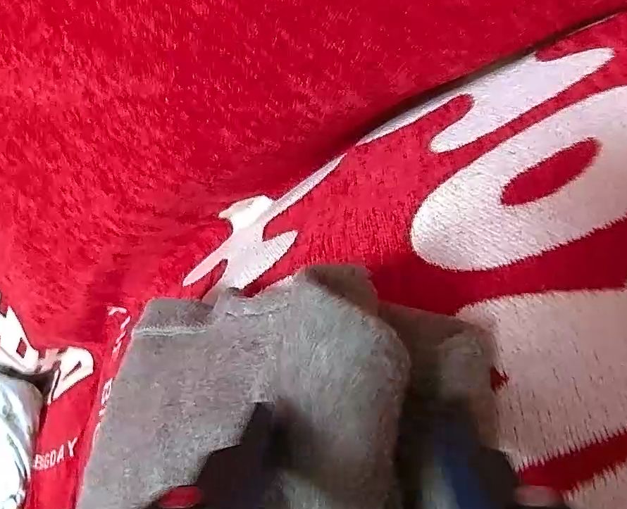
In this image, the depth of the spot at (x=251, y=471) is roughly 3.4 inches.
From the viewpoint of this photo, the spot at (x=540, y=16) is 6.1 inches away.
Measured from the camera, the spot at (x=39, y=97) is 8.8 inches away.
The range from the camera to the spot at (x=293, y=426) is 4.6 inches.
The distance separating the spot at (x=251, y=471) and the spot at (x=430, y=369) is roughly 2.6 inches.
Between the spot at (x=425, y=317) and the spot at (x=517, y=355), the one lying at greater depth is the spot at (x=425, y=317).
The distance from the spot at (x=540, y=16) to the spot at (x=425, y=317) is 5.8 inches.
